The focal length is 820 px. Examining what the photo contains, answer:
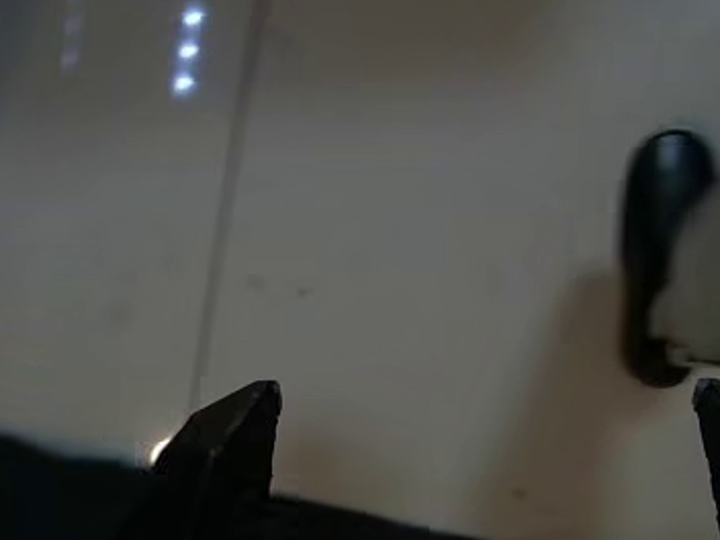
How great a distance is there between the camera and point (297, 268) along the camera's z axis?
2.123 feet

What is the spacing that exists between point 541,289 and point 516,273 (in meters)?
0.023

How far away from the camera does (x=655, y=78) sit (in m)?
0.586

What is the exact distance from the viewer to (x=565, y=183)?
608mm

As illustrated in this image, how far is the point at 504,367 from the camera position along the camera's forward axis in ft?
2.123

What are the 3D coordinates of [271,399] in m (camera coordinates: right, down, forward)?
(-0.012, 0.018, 0.112)

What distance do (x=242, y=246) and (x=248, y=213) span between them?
0.026 metres

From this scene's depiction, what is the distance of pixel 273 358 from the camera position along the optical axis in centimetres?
66.3

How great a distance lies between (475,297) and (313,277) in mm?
127

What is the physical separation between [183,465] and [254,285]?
1.864 ft

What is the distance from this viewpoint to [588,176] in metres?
0.605

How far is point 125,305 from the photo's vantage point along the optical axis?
66.2 cm

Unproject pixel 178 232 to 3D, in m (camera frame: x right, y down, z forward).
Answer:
(-0.138, -0.028, 0.648)

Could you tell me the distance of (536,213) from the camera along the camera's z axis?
24.24 inches

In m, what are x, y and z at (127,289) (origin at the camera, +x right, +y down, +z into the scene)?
(-0.181, 0.016, 0.660)

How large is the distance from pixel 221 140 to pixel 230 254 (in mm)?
87

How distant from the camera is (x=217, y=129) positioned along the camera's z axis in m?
0.630
